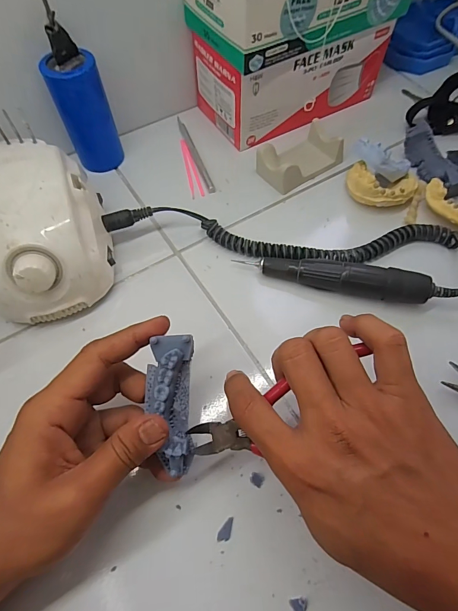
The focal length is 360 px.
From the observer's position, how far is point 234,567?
0.23 m

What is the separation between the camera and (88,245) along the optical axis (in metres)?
0.30

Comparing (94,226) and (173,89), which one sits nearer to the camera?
(94,226)

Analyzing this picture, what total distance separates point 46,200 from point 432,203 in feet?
1.15

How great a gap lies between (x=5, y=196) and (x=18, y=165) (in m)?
0.03

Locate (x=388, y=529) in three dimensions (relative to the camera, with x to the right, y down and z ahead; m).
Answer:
(0.075, 0.105, 0.160)

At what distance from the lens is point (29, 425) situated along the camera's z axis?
199 millimetres

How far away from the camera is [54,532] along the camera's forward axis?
0.18 m

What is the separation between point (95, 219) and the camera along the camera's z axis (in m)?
0.32

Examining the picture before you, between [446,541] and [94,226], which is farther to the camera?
[94,226]

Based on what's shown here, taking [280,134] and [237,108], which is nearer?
[237,108]

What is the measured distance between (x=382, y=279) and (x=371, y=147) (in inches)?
5.66

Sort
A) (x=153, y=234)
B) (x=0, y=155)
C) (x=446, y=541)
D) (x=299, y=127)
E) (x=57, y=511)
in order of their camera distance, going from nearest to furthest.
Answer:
(x=446, y=541)
(x=57, y=511)
(x=0, y=155)
(x=153, y=234)
(x=299, y=127)

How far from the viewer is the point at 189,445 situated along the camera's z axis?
23.4 cm

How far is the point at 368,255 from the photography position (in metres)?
0.34

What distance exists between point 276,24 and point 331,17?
0.06 m

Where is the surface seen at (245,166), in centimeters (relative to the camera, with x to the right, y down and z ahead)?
(1.9, -15.5, 41.2)

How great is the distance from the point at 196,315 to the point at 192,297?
0.02m

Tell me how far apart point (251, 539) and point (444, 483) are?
0.14 meters

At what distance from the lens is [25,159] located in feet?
1.00

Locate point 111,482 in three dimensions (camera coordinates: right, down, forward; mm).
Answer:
(-68, 102, 200)

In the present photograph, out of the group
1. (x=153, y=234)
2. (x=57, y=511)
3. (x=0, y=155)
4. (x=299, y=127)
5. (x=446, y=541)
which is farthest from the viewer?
(x=299, y=127)

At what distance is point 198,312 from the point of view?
32.5 centimetres
